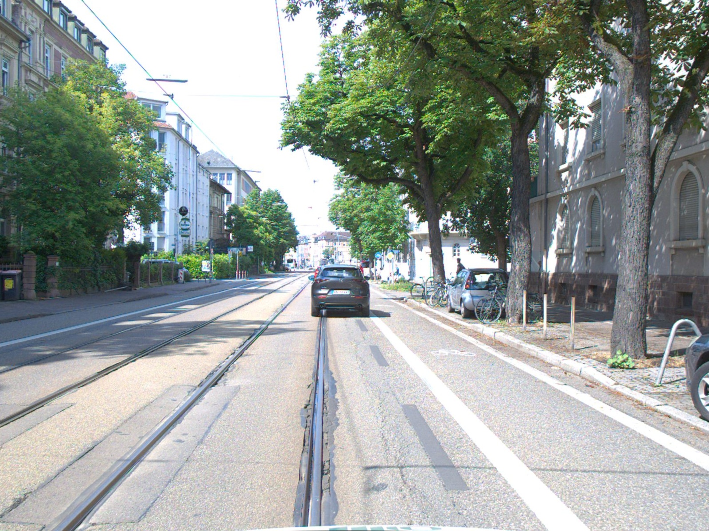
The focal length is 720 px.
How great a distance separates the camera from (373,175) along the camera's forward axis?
1288 inches

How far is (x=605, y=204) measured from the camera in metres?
23.3

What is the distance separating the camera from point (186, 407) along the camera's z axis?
7.92 m

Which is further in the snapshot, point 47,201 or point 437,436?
point 47,201

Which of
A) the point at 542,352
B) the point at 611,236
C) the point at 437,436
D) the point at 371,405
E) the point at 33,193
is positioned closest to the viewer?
the point at 437,436

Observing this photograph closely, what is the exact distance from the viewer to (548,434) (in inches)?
267

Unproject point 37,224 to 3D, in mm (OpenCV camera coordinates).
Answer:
(-13372, -1669, 30071)

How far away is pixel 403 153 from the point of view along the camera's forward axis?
2977 centimetres

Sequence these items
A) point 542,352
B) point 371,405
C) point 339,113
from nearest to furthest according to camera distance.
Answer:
point 371,405, point 542,352, point 339,113

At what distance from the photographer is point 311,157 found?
31.7 meters

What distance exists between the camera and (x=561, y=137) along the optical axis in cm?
2755

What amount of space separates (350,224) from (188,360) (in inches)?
2470

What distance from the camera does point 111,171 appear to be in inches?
1299

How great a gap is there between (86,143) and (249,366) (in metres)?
24.8

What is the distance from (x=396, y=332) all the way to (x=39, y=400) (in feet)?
33.6

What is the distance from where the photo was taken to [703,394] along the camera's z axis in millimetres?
7444

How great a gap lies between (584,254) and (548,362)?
13.6m

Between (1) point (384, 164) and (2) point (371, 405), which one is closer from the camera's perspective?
(2) point (371, 405)

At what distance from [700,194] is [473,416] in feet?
40.6

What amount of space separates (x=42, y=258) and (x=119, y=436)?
25695 millimetres

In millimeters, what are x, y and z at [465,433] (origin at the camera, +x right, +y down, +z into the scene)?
(1037, 1508, 6740)

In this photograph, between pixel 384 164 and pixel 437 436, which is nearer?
pixel 437 436

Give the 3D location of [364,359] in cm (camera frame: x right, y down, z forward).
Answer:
(16, 150, 1200)
